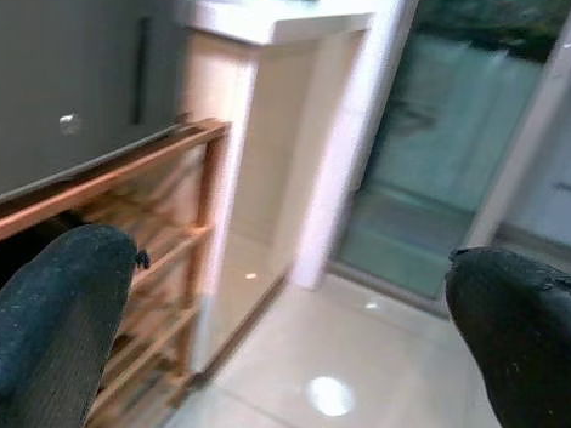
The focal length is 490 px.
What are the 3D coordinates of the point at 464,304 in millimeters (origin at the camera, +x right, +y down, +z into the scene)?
(35, 18, 99)

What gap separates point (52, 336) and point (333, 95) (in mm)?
1067

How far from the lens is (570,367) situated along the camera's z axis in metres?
0.072

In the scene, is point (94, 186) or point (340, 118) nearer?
point (94, 186)

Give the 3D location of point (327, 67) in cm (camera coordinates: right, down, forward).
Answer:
(8.1, -29.1, 97.5)

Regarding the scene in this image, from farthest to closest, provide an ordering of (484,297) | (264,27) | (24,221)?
(264,27) → (24,221) → (484,297)

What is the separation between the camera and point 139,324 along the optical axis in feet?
2.608

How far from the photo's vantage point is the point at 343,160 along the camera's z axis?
120.8cm

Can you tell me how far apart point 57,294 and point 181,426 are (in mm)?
1027

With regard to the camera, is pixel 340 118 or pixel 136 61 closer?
pixel 136 61

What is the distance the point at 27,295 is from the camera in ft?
0.212

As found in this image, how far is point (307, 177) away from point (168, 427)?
610mm

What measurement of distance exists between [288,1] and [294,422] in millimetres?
864

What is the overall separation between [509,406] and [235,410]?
3.376 feet

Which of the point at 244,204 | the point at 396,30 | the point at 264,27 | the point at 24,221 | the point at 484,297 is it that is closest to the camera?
the point at 484,297

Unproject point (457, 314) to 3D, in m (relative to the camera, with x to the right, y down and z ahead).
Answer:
(0.035, 0.020, 0.102)

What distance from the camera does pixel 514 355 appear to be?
0.082 meters

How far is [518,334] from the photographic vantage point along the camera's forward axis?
0.267 ft

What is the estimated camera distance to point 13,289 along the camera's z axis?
0.066m

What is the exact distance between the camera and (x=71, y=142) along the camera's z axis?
1.514 ft

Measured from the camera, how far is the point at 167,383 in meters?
0.941

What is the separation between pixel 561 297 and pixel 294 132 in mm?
894

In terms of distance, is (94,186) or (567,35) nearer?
(94,186)
